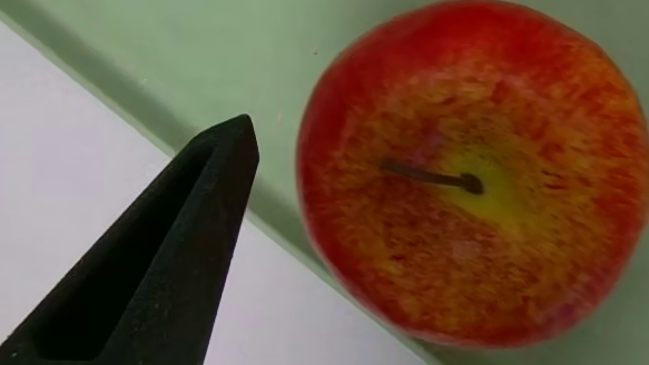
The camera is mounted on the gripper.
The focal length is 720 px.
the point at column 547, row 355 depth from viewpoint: 20 centimeters
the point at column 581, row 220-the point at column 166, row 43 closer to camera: The point at column 581, row 220
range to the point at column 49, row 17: 26 centimeters
